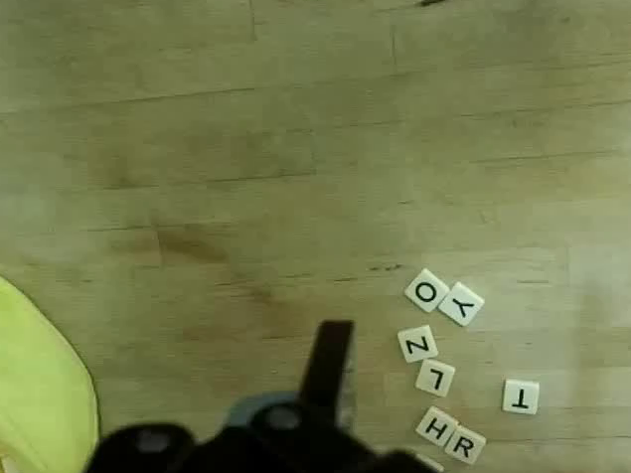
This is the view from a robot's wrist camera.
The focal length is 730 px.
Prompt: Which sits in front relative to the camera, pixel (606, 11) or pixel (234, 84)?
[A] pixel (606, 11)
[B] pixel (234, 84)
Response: A

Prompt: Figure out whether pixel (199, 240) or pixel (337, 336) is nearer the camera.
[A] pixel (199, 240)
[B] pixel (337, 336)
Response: B

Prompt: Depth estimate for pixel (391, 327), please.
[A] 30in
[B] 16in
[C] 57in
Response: B

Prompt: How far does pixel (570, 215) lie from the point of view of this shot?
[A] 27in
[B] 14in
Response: B

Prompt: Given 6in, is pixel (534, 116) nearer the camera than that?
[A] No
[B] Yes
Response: A

